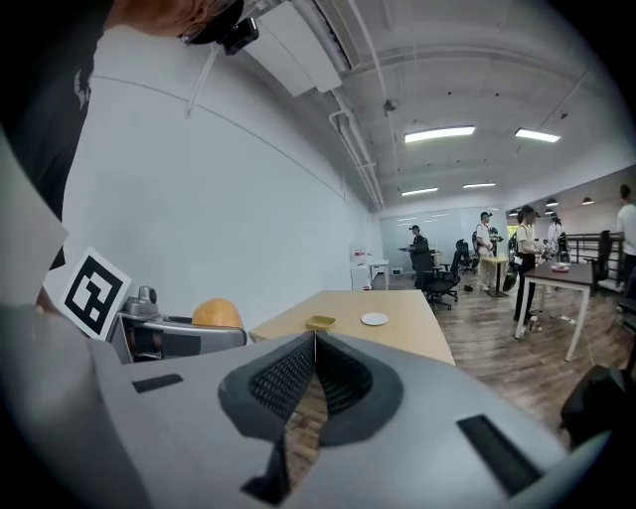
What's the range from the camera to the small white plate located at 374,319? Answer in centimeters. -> 77.9 cm
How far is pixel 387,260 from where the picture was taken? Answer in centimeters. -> 357.4 cm
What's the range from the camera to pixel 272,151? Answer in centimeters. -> 104.3 cm
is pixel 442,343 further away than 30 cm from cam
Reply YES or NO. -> YES
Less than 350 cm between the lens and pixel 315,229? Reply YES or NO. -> YES
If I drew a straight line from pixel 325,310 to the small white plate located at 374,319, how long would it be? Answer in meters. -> 0.353 m
